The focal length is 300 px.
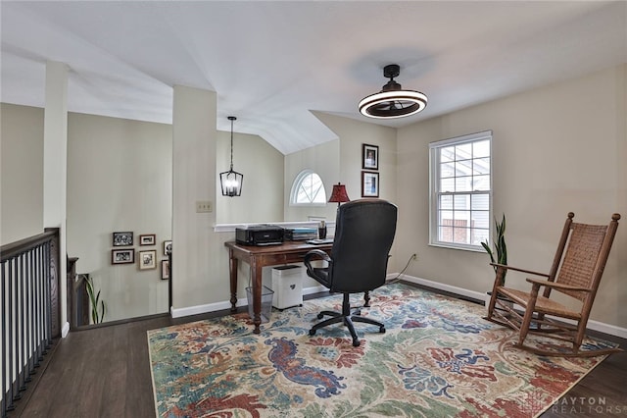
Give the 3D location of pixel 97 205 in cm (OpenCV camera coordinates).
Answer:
(-300, -5, 415)

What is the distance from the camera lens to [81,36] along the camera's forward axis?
2244mm

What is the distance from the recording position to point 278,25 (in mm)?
2092

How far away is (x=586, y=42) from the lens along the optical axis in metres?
2.29

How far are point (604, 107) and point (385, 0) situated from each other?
2369mm

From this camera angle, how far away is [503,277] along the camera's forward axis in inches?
113

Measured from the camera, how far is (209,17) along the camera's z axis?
1995 millimetres

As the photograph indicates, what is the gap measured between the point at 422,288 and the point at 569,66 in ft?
9.40

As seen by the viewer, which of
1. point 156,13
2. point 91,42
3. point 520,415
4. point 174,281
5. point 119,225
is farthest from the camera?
point 119,225

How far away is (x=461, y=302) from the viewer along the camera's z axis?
11.4 ft

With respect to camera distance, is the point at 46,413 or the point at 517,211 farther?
the point at 517,211

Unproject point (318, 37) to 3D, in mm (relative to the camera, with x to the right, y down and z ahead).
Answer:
(40, -1283, 2242)

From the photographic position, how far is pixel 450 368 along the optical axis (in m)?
2.09

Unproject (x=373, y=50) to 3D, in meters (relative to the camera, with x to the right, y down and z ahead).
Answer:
(0.49, -1.28, 2.42)

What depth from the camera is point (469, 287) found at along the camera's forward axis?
12.3 ft

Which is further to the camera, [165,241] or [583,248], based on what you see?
[165,241]

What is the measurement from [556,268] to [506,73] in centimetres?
186

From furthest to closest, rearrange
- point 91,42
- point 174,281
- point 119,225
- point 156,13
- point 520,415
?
point 119,225, point 174,281, point 91,42, point 156,13, point 520,415

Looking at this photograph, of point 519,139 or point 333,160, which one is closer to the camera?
point 519,139

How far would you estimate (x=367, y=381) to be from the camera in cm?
194

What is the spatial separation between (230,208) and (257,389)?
3.77 m

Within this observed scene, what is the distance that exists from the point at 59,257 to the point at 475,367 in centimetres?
345

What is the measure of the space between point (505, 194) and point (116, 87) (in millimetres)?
4442
